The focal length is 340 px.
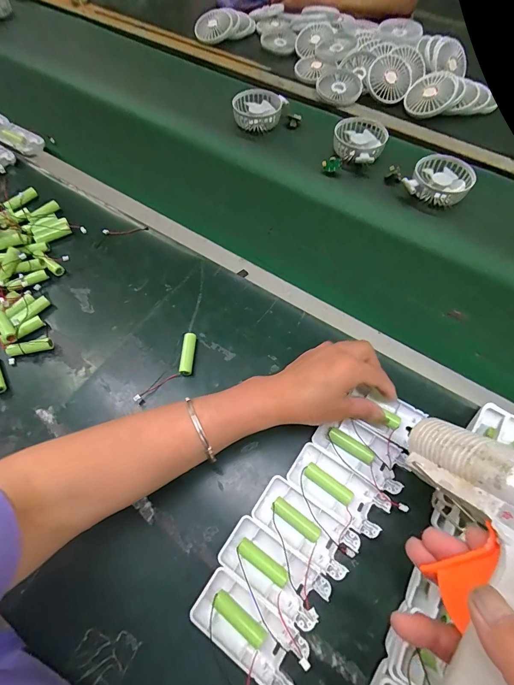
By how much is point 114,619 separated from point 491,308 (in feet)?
1.768

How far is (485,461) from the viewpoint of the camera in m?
0.205

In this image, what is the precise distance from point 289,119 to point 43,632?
78.6 centimetres

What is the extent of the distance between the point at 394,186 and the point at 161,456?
1.832ft

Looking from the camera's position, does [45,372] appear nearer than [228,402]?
No

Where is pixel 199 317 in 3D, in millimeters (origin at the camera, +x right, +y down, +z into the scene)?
(-73, -32, 430)

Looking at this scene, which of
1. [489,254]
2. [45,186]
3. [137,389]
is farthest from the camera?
[45,186]

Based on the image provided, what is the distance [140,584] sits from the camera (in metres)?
0.304

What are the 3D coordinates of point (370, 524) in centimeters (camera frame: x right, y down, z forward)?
(10.3, 16.5, 30.9)

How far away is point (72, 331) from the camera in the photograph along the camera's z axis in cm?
43.3

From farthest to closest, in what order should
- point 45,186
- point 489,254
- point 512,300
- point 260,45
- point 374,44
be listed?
1. point 260,45
2. point 374,44
3. point 45,186
4. point 489,254
5. point 512,300

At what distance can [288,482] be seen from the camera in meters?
0.324

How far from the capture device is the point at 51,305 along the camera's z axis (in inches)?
17.60

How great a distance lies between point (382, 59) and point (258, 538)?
85.5 centimetres

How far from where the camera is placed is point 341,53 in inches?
27.96

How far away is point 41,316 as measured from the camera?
431 mm

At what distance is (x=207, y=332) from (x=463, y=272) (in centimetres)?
36.6

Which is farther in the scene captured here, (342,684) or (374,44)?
(374,44)

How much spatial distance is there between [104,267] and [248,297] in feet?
0.703

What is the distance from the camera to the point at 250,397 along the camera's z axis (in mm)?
301

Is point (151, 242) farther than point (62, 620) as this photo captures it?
Yes

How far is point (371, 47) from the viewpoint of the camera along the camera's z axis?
2.296 ft

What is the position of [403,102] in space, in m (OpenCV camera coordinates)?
(0.289, -0.472, 0.673)
